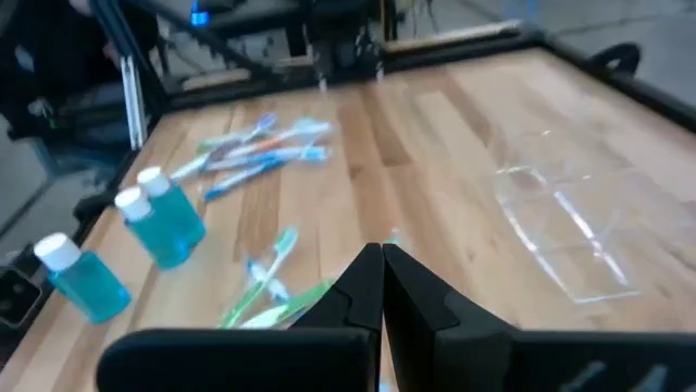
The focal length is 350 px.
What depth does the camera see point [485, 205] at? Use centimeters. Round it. 37
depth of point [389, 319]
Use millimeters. 90
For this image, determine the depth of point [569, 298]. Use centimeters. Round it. 28
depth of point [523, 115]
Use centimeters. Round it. 49
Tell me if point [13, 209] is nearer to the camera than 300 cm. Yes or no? yes
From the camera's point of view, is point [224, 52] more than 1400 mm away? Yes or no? no
